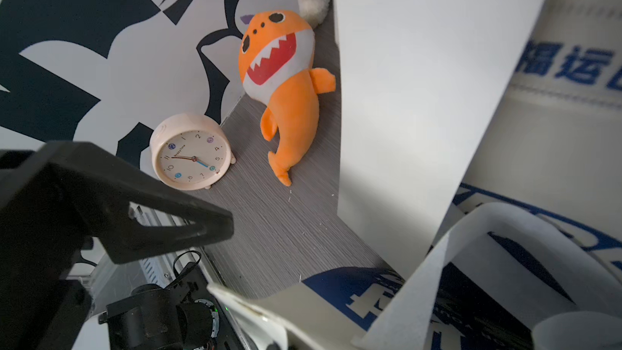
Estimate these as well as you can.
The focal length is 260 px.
Loading items starting from the right side of the image, is the clock loaded after or before the orange plush shark? After.
Which direction, left or right as seen in the image, should the clock be nudged to get it closer to the orange plush shark? Right.
